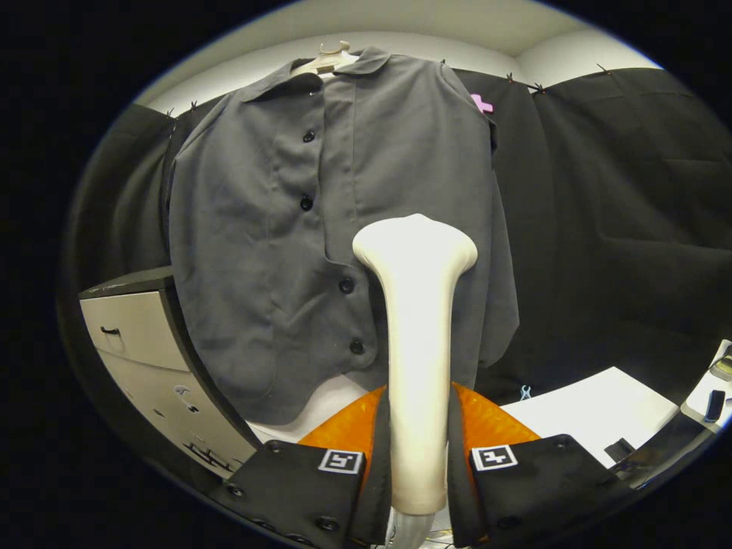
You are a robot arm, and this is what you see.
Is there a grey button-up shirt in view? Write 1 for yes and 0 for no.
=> 1
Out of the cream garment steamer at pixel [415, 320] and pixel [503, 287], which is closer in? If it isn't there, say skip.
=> the cream garment steamer at pixel [415, 320]
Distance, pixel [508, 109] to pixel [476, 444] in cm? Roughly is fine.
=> 130 centimeters
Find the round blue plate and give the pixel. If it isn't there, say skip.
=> skip
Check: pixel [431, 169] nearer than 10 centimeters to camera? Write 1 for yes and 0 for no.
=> 0
